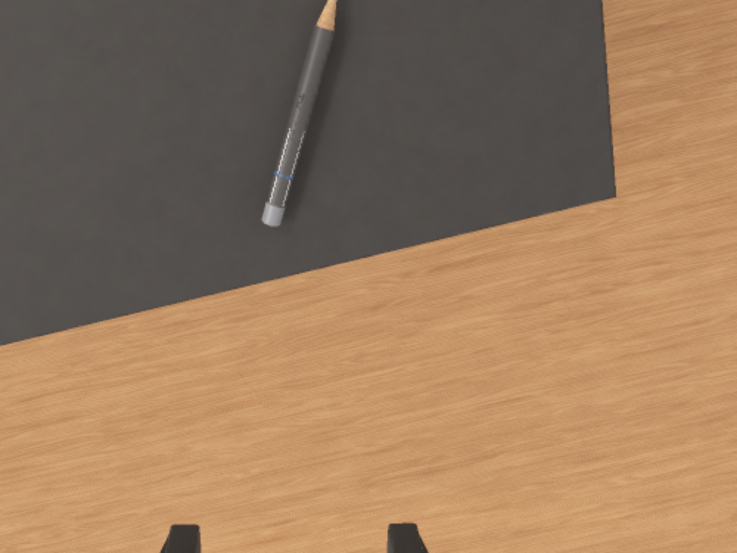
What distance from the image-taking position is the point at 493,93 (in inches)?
14.69

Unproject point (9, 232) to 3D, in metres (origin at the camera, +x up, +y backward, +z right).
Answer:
(0.023, -0.373, -0.184)

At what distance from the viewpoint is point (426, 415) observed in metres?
1.199

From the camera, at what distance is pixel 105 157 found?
36.3cm

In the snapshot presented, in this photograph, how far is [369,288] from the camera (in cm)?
110.2

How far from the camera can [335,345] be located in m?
1.134

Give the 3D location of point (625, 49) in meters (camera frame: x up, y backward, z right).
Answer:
(0.292, -1.009, 0.329)

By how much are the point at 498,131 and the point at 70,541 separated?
1.150 metres

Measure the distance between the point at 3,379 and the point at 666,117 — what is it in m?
1.024

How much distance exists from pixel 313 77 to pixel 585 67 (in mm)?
132

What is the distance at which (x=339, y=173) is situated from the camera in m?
0.380

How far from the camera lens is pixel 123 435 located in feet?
3.796

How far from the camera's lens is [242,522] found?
1.248 m
